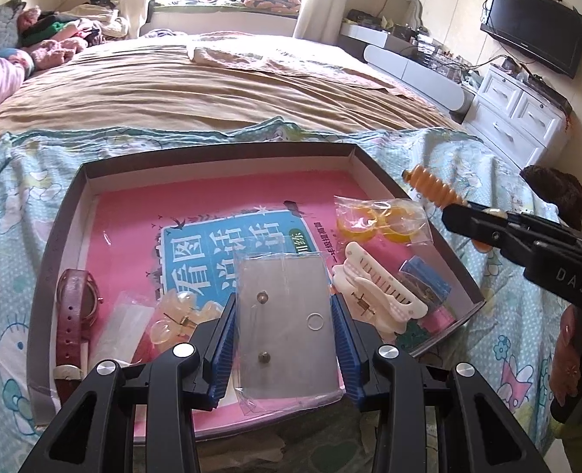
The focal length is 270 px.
**Question:** Between the point at x=308, y=167 and the point at x=348, y=272, which is further from where the shot was taken?
**Answer:** the point at x=308, y=167

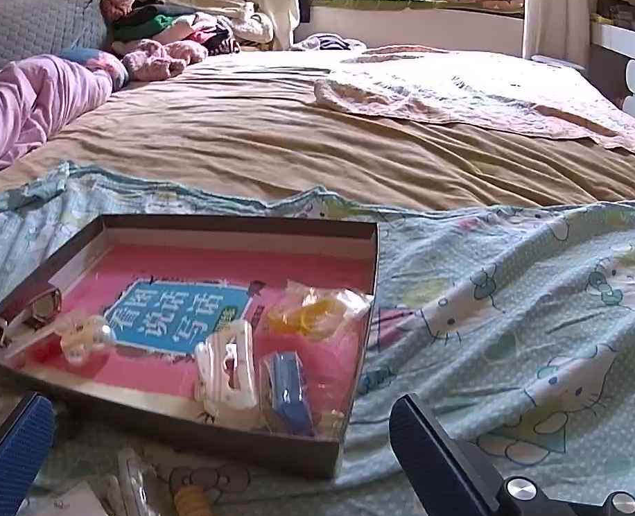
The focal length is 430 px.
**Question:** Between the point at x=498, y=261 and the point at x=172, y=413, which is further from where the shot was taken?
**Answer:** the point at x=498, y=261

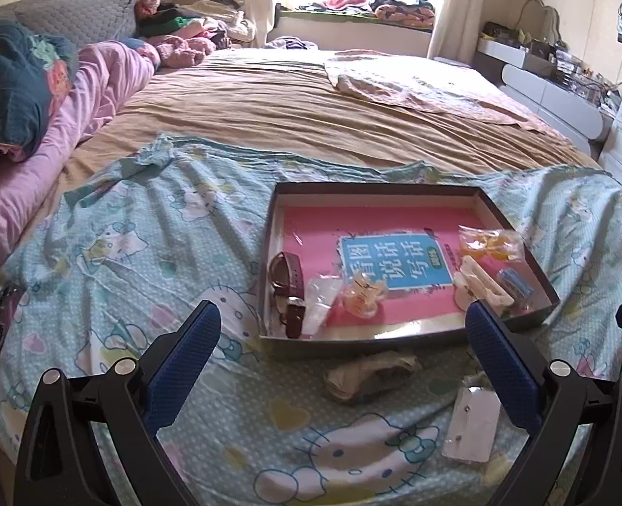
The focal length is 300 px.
**Question:** Between the point at x=209, y=386 and the point at x=401, y=190, which is further from where the shot was taken?
**Answer:** the point at x=401, y=190

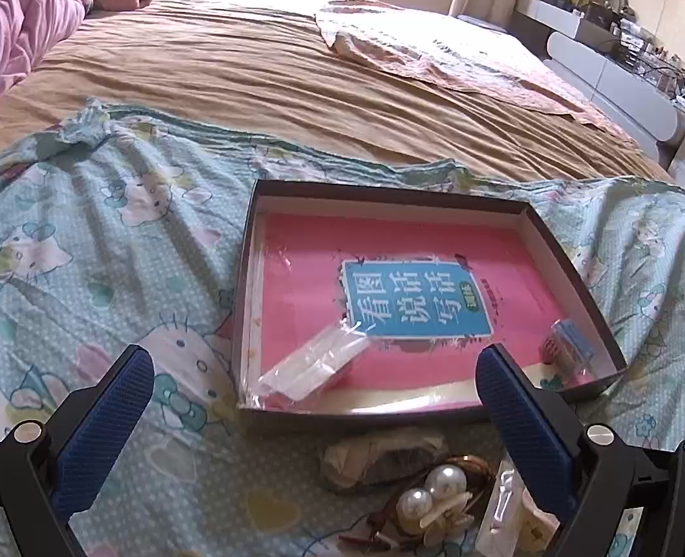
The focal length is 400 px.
**Question:** Between the point at x=611, y=391 and the point at x=26, y=418, which is further from where the shot was taken?
**Answer:** the point at x=611, y=391

